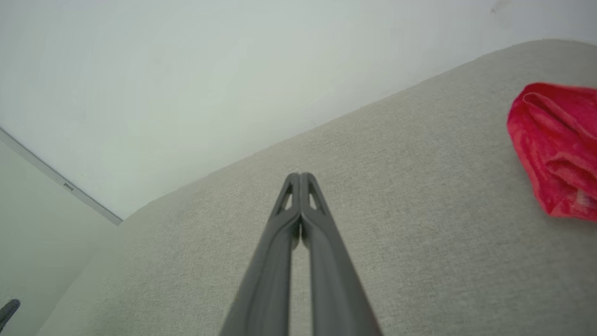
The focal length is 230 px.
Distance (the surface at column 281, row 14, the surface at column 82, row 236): 115.7 centimeters.
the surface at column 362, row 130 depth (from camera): 37.7 centimeters.
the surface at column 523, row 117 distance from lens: 18.8 centimeters.
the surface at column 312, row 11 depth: 50.8 centimeters.
